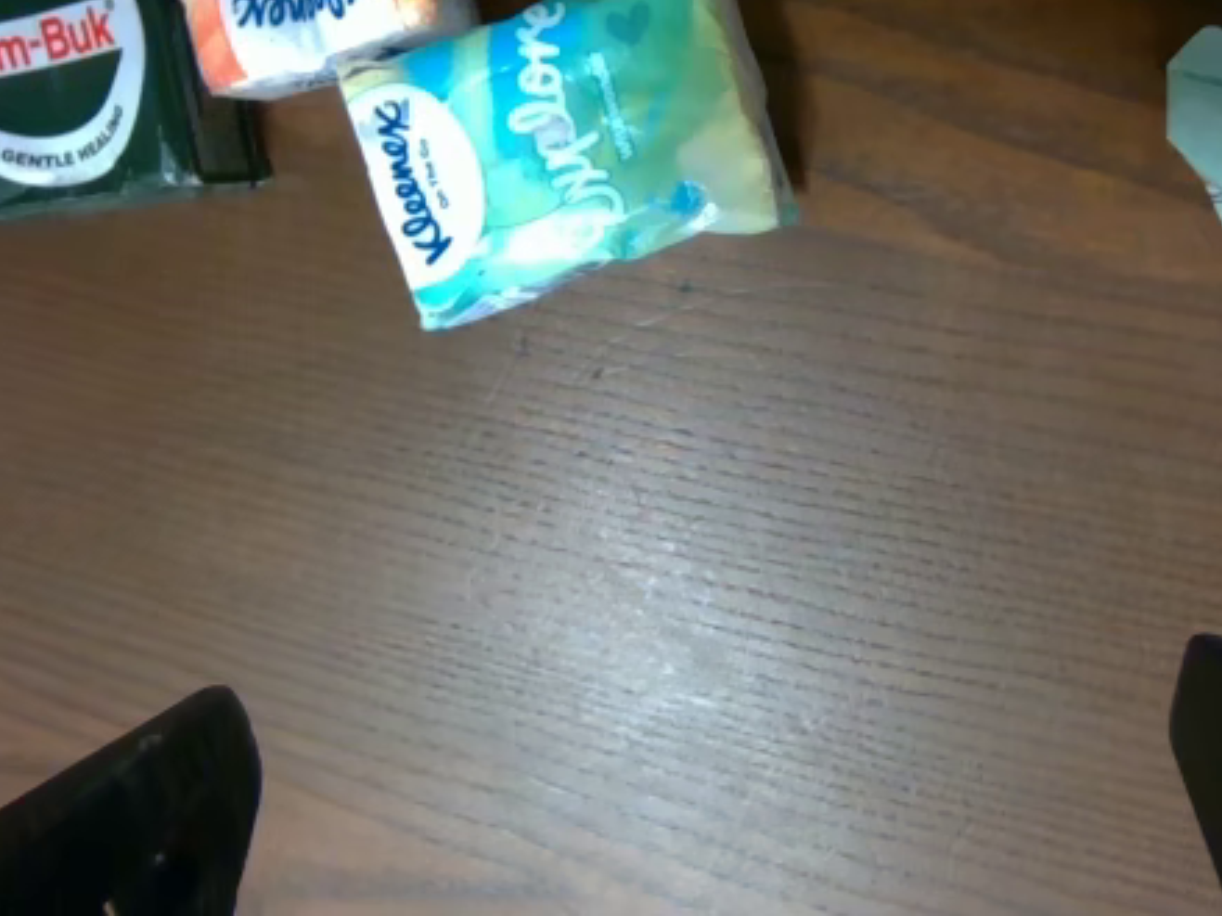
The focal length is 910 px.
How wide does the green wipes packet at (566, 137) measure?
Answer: approx. 44 millimetres
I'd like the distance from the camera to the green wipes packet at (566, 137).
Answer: approx. 154 millimetres
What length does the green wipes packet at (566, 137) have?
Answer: approx. 72 millimetres
